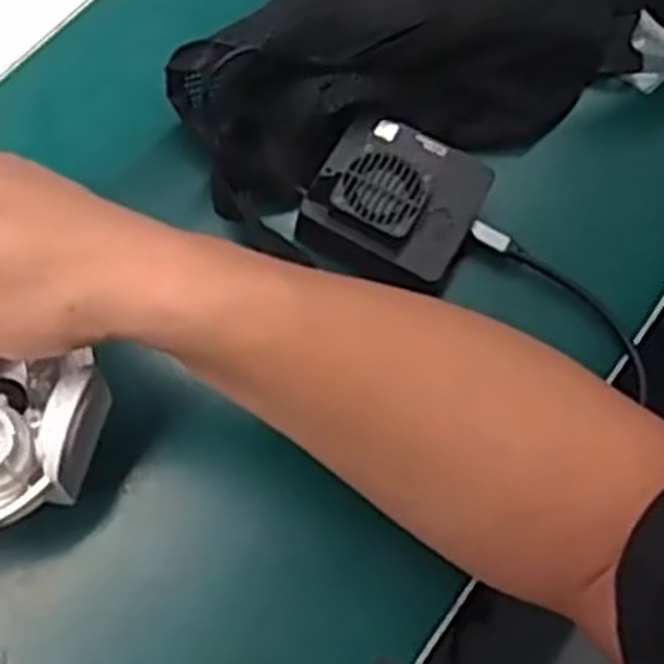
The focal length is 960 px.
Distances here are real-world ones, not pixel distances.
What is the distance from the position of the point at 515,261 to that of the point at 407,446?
6.76 inches

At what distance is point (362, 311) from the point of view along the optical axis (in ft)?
1.157

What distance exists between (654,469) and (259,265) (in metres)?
0.166

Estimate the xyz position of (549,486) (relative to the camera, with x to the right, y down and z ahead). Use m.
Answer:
(0.077, 0.054, 0.366)

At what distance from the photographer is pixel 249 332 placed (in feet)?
1.088

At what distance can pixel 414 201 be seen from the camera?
45.6cm

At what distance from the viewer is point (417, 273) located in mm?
458

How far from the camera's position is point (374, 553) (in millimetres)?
449

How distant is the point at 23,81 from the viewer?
502 mm

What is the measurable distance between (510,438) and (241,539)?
0.152 meters

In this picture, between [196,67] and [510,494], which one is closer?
[510,494]

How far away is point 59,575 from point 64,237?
0.617 ft

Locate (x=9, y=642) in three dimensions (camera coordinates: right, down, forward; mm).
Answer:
(-139, 131, 422)

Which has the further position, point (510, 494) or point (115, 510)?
point (115, 510)

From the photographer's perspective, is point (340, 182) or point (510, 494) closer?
point (510, 494)

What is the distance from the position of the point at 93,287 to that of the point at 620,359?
28.0cm

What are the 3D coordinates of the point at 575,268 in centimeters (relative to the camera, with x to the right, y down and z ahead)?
(13.7, -3.8, 55.8)

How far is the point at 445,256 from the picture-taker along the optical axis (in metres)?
0.461

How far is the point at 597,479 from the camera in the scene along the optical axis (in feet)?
1.216

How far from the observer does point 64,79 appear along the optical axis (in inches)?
19.94

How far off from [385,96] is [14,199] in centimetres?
22.3
